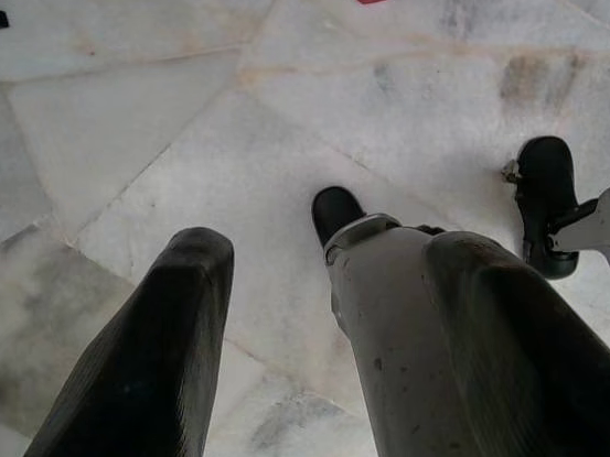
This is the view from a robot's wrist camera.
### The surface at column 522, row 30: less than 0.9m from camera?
yes

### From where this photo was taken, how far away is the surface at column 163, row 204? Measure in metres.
It's roughly 0.623m from the lens.

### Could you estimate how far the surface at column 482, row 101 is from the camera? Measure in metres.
The camera is 0.602m from the surface at column 482, row 101.

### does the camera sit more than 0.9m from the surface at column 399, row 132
no

